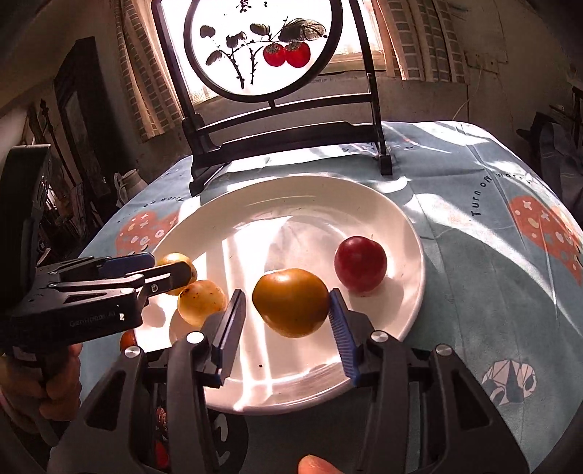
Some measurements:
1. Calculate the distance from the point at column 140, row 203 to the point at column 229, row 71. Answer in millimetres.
~344 mm
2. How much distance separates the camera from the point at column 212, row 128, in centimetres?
Somewhere near 37.8 cm.
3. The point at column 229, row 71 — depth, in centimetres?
About 31.3 cm from the camera.
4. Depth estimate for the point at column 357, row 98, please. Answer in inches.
Roughly 11.5 in from the viewpoint.
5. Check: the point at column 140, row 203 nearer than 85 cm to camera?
yep
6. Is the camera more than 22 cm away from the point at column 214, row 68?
yep
